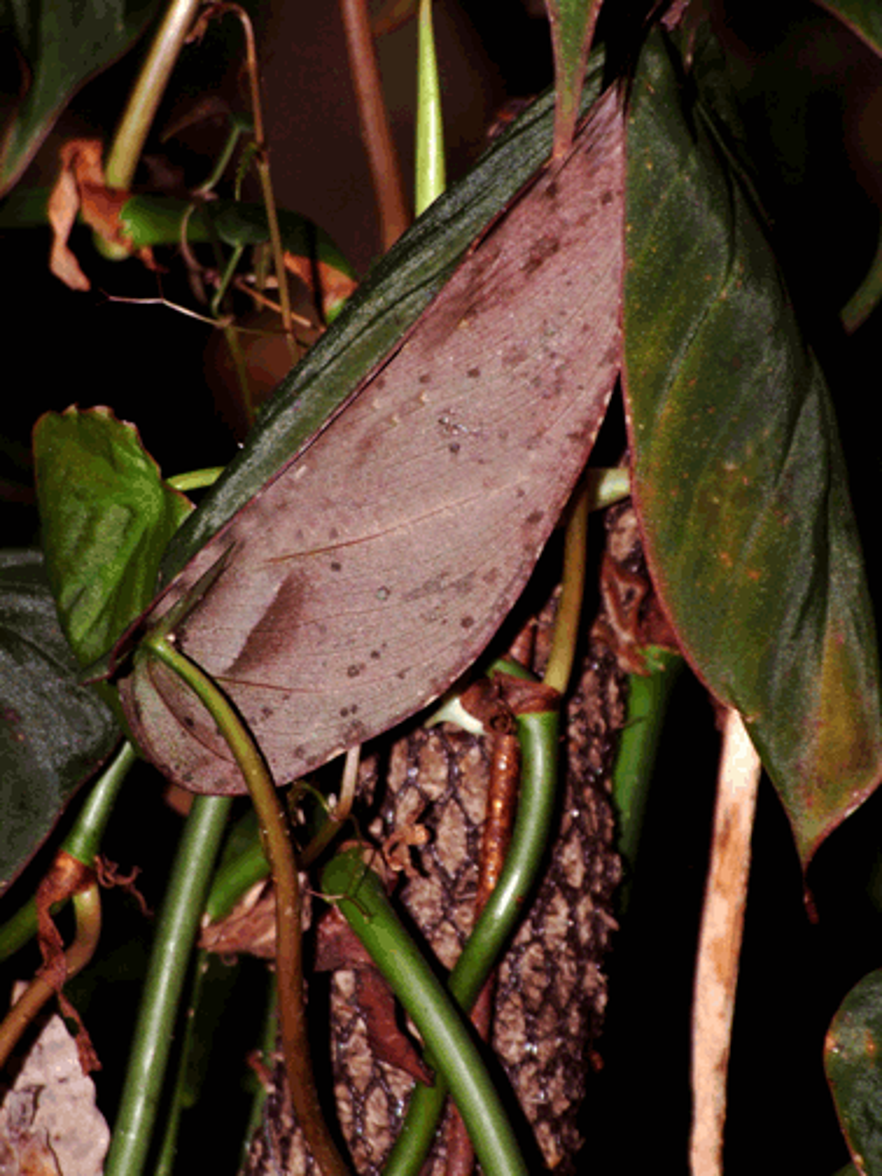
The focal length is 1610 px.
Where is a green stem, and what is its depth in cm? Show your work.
Pixel: (640, 752)
Edge pixels: (619, 908), (659, 647)
Size in pixels = √((659 - 619)² + (908 - 647)²) = 264 px
Real size ≈ 4.0 cm
Depth = focal length × real size / size in pixels = 1610 × 4.0 / 264 = 24.4 cm
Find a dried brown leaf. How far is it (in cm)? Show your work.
Pixel: (87, 206)
Edge pixels: (85, 141), (85, 290)
Size in pixels = 290 - 141 = 149 px
Real size ≈ 2.3 cm
Depth = focal length × real size / size in pixels = 1610 × 2.3 / 149 = 24.9 cm
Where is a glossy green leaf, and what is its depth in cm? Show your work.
Pixel: (374, 320)
Edge pixels: (164, 577), (598, 59)
Size in pixels = √((598 - 164)² + (577 - 59)²) = 676 px
Real size ≈ 7.9 cm
Depth = focal length × real size / size in pixels = 1610 × 7.9 / 676 = 18.8 cm
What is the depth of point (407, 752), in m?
0.229
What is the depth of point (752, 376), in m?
0.177
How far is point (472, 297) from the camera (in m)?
0.183
